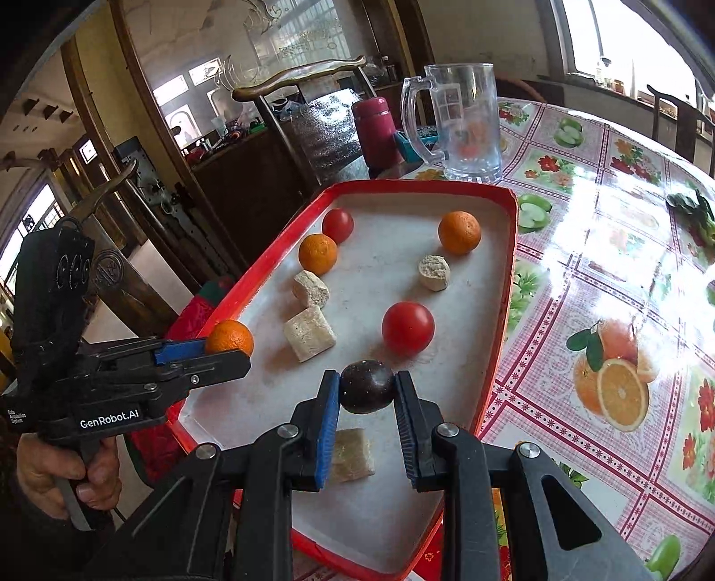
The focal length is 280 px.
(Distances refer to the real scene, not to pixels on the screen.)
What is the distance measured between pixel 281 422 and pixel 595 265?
0.891 ft

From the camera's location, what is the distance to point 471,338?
164 millimetres

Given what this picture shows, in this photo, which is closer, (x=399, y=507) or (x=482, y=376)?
(x=399, y=507)

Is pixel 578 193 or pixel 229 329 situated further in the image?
pixel 578 193

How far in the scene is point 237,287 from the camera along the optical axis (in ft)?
0.721

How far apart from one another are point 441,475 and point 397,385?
4.9 centimetres

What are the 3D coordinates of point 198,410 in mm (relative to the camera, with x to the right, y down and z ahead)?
(-134, 83, 180)

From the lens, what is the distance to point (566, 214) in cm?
21.7

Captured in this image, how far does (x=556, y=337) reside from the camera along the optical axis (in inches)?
5.79

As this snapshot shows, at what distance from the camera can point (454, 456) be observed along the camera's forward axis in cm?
6.7

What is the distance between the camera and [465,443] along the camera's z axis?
0.232 ft

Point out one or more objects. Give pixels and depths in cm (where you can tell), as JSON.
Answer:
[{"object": "tablecloth", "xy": [603, 250]}, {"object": "glass mug", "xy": [465, 121]}, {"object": "dark round fruit", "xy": [367, 387], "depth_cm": 11.5}]

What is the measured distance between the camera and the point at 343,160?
0.663 metres

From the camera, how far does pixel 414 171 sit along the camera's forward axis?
0.349 m

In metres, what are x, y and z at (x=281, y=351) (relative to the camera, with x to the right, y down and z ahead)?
(-0.063, 0.034, 0.198)

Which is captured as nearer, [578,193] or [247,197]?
[578,193]

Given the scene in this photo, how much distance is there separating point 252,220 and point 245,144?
0.341m

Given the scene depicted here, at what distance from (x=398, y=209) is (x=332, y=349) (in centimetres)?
16.8
